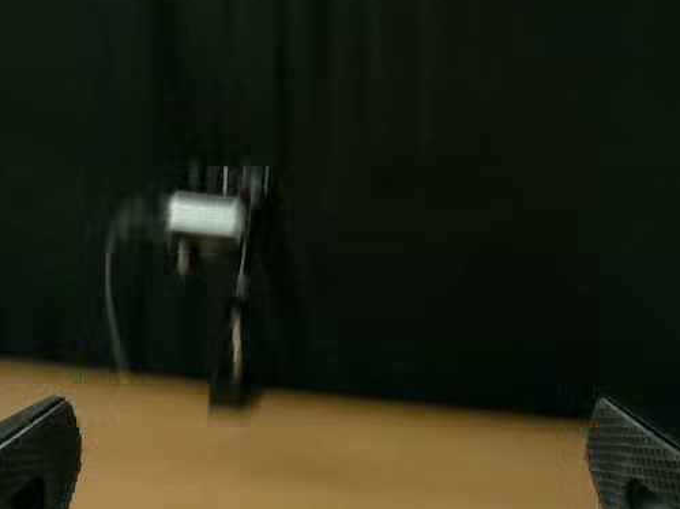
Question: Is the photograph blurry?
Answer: Yes, it is blurry.

Question: As seen in the photo, which lies farther from the camera: the point at (664, 472) or the point at (203, 290)? Reply in plain English.
Answer: My answer is the point at (203, 290).

Question: what is distance of the dark curtain at (474, 178) to the camera
(Unit: millimetres) A rough figure will do. Reply in plain English.
Answer: That's 684 mm.

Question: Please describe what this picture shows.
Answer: The picture shows a blurred view of a tan surface before a dark backdrop, with a pale object on a dark upright support at the left and two dark gripper fingers at the lower corners.

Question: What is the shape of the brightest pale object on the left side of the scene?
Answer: It appears roughly rectangular.

Question: Range to the point at (49, 163) in millimetres? A rough figure will do. Reply in plain English.
Answer: The camera is 767 mm from the point at (49, 163).

Question: From this vantage point, how far off is the point at (68, 483) in millimetres? A rough figure will do. Reply in plain English.
Answer: Depth: 94 mm.

